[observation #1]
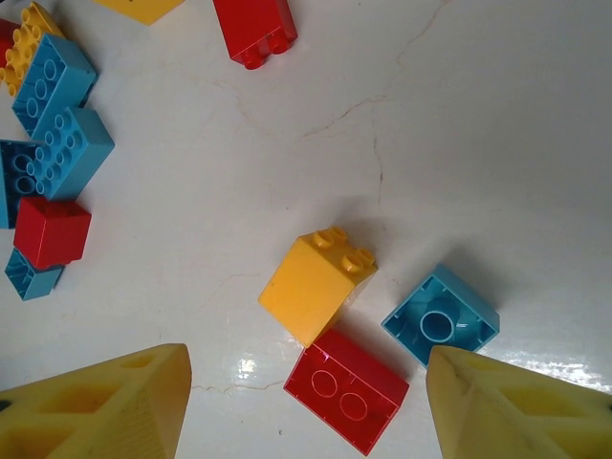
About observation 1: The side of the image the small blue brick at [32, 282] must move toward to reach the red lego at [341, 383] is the right.
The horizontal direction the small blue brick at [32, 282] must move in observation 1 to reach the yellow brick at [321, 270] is right.
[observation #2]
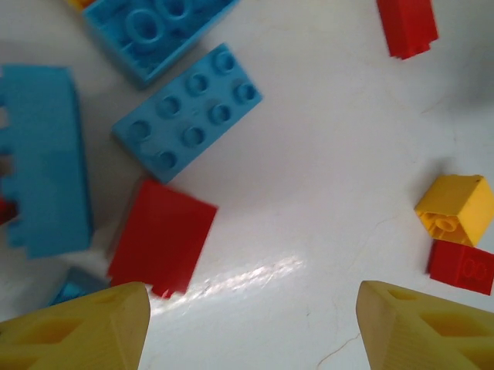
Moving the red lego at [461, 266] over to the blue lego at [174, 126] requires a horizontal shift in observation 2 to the left.
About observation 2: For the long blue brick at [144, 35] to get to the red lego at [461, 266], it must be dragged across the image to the right.
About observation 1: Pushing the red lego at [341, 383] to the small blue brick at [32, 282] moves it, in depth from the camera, farther
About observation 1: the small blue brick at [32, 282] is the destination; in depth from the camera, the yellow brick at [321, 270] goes farther
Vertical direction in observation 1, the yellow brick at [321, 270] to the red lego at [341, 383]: down.
